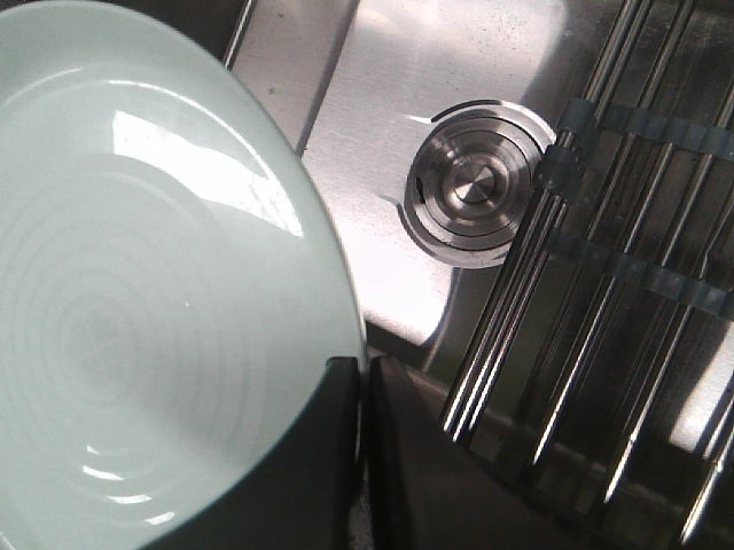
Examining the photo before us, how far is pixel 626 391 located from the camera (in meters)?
0.403

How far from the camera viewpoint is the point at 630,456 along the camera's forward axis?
0.298 metres

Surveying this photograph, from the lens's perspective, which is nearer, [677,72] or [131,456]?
[131,456]

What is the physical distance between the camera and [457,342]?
0.453m

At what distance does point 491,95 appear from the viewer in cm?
46.1

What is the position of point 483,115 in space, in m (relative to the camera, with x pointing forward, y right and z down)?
(0.463, 0.096, -0.116)

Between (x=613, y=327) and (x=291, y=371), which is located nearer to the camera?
(x=291, y=371)

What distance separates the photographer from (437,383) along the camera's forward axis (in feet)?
1.480

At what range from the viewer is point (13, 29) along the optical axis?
15.6cm

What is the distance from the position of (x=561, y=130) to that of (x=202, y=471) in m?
0.191

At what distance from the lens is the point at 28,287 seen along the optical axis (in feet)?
0.550

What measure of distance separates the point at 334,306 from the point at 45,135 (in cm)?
10.8

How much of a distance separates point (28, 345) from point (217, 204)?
75mm

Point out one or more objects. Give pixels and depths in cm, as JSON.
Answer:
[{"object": "plate", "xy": [150, 298], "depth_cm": 15.2}, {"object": "sink drain", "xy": [473, 185], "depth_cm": 46.5}]

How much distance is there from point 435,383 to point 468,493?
0.391m

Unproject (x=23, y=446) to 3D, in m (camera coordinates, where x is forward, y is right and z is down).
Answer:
(0.166, -0.099, 0.055)

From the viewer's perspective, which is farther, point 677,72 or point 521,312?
point 677,72

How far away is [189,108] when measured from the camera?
0.484ft
